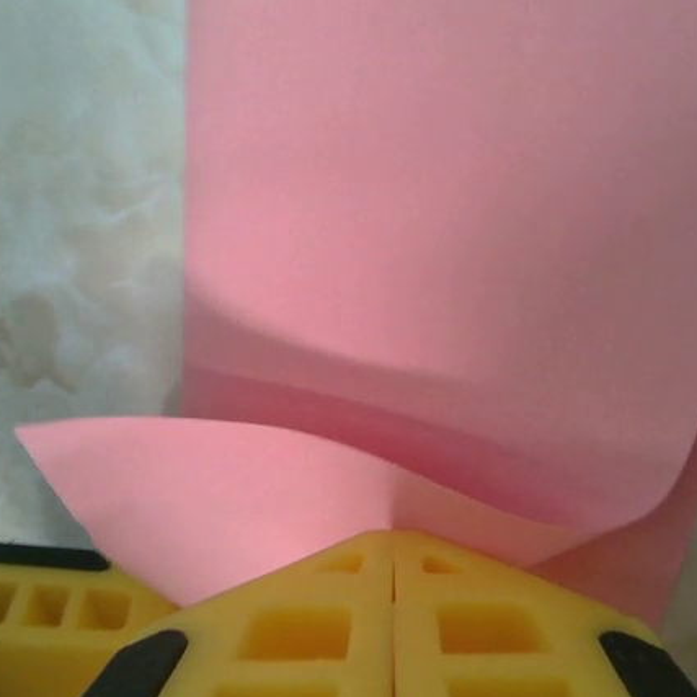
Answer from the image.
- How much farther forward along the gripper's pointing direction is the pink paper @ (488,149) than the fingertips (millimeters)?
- Still 13 millimeters.
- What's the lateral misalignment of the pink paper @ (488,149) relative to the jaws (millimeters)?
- Something like 11 millimeters to the right.
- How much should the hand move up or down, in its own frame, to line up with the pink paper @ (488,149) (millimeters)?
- You need 57 millimeters up.
